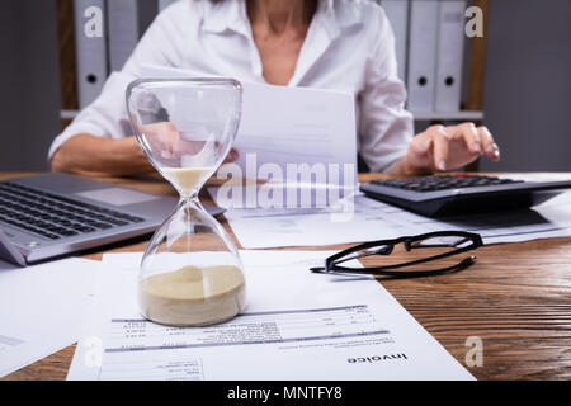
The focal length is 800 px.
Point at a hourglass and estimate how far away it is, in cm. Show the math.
Location: (190, 234)
Endpoints: (183, 79), (193, 325)
Span in the image = sqrt((193 - 183)^2 + (325 - 79)^2) = 246 px
Actual span ≈ 14.7 cm
Depth = focal length * actual span / span in the image = 800 * 14.7 / 246 = 47.8 cm
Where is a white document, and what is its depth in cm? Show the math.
Location: (265, 331)
Endpoints: (86, 327), (471, 377)
Span in the image = sqrt((471 - 86)^2 + (377 - 327)^2) = 388 px
Actual span ≈ 22.1 cm
Depth = focal length * actual span / span in the image = 800 * 22.1 / 388 = 45.6 cm
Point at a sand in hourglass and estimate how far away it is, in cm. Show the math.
Location: (193, 296)
Endpoints: (140, 301), (244, 289)
Span in the image = sqrt((244 - 140)^2 + (301 - 289)^2) = 105 px
Actual span ≈ 6.2 cm
Depth = focal length * actual span / span in the image = 800 * 6.2 / 105 = 47.2 cm
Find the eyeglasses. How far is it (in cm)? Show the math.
Location: (410, 245)
Endpoints: (311, 268), (482, 244)
Span in the image = sqrt((482 - 311)^2 + (268 - 244)^2) = 173 px
Actual span ≈ 13.2 cm
Depth = focal length * actual span / span in the image = 800 * 13.2 / 173 = 61.0 cm
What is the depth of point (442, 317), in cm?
48.6
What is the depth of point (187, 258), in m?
0.488
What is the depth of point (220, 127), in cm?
47.7
